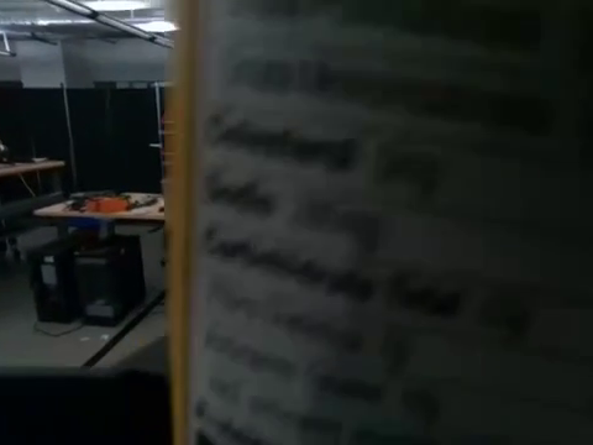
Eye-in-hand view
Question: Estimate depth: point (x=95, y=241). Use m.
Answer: It's 3.12 meters away.

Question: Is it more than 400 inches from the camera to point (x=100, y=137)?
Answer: no

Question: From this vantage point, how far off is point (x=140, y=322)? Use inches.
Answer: Somewhere near 117 inches.

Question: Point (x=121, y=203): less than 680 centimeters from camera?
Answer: yes

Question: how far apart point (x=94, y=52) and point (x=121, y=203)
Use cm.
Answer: Around 267 centimeters, point to point.

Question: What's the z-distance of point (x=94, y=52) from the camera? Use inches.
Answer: 184 inches, roughly.

